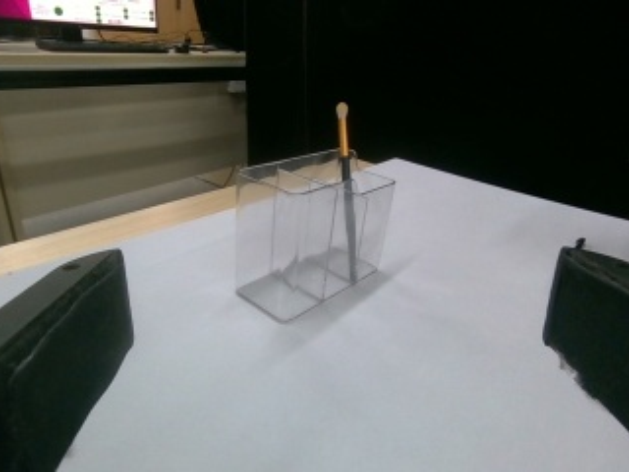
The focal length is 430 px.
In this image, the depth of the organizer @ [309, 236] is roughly 0.29 metres.
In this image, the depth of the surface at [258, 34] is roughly 1.31 metres.
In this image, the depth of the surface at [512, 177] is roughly 1.20 metres.
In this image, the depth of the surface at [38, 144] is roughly 1.29 metres.
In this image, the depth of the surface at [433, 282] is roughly 0.38 metres.
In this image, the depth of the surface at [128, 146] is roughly 1.54 metres.
